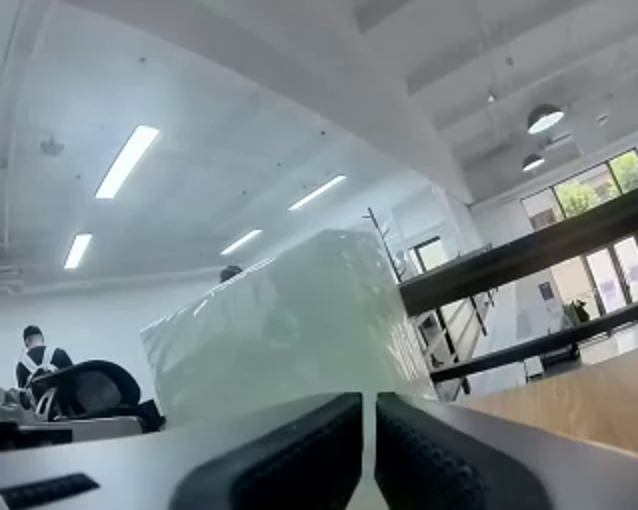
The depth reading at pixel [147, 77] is 2.75m.
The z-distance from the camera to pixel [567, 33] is 3.04m.
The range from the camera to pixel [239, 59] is 1.25m.
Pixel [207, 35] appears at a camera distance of 1.07m.
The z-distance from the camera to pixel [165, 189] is 4.80m.
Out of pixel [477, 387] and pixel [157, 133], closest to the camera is pixel [477, 387].
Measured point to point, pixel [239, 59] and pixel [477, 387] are 2.44m apart.
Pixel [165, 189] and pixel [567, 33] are 6.98m apart.
